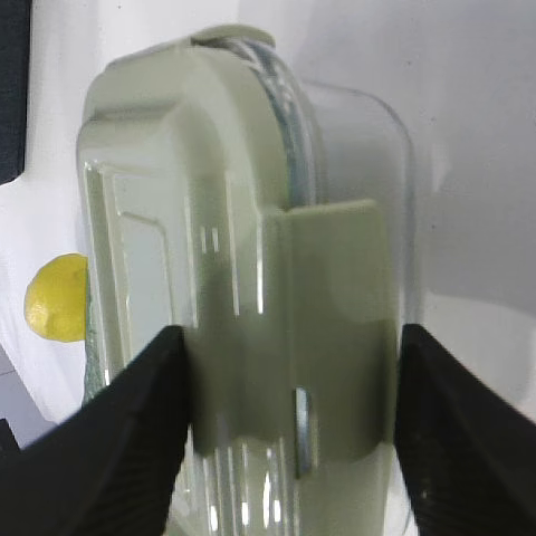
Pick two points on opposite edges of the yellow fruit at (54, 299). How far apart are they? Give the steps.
Actual size ≈ 5.0 cm
Edges: (54, 339), (56, 258)
Apparent size = sqrt((56 - 54)^2 + (339 - 258)^2) = 81 px
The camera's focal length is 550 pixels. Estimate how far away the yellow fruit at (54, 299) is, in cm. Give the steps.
Depth = focal length * actual size / apparent size = 550 * 5.0 / 81 = 34.0 cm
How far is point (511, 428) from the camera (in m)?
0.079
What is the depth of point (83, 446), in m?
0.074
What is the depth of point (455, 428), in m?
0.082
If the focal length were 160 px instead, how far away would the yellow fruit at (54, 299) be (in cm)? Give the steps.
Depth = focal length * actual size / apparent size = 160 * 5.0 / 81 = 9.9 cm
